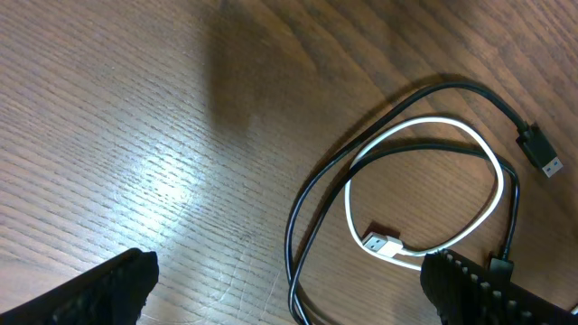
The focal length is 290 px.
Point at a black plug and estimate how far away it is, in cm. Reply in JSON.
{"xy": [540, 151], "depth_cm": 19.8}
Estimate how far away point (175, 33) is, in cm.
15.0
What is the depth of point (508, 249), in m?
0.221
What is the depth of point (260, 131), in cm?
17.1
